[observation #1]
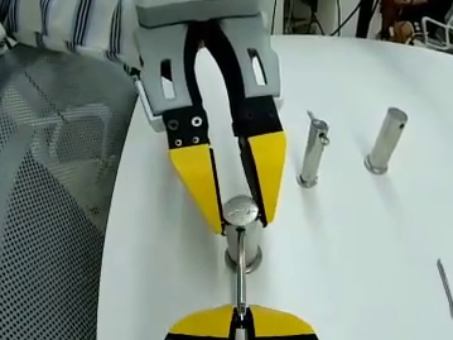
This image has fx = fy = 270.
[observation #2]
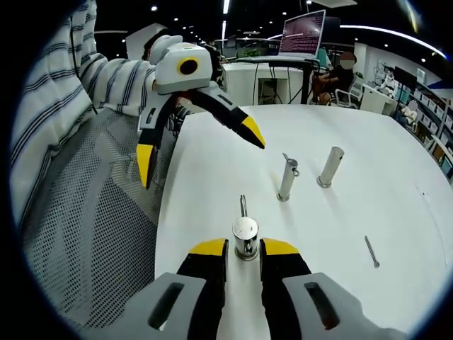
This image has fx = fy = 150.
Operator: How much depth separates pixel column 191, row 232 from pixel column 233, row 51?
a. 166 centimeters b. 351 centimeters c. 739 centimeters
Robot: b
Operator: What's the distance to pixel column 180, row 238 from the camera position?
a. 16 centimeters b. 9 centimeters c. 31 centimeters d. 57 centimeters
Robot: a
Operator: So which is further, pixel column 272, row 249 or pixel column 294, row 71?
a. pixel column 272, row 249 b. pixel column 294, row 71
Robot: b
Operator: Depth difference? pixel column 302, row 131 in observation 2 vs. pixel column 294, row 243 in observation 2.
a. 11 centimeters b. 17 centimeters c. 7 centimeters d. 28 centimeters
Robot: b
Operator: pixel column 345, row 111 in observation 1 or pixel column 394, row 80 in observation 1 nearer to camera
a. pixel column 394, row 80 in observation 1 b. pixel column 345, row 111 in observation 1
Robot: b
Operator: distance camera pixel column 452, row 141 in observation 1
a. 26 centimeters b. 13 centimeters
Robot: a
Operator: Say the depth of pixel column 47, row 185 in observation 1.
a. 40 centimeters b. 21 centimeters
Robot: b
